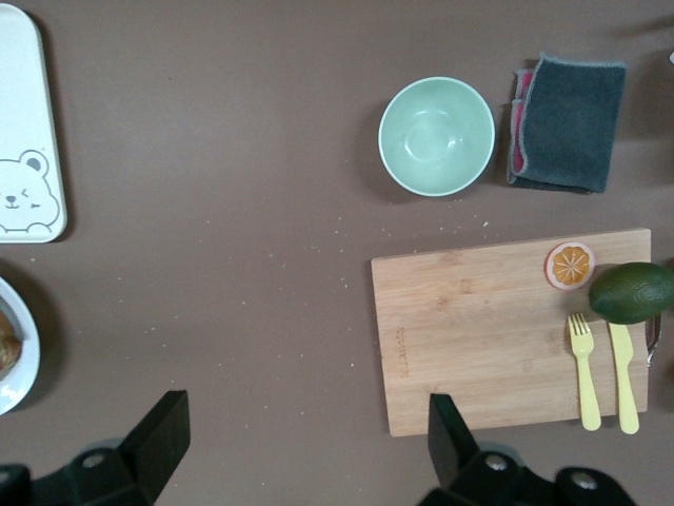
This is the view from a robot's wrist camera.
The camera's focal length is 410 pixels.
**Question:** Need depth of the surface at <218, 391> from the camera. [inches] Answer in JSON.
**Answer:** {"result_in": 21.3}

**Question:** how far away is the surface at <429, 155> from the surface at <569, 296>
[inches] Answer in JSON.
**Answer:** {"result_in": 9.5}

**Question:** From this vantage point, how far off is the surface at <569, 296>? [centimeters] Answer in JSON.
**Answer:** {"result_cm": 48.7}

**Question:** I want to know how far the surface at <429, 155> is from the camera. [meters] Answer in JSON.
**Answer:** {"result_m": 0.463}

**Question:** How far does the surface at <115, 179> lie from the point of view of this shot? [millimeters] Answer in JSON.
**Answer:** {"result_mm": 491}

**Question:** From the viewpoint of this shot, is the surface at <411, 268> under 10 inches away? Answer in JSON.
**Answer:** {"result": false}

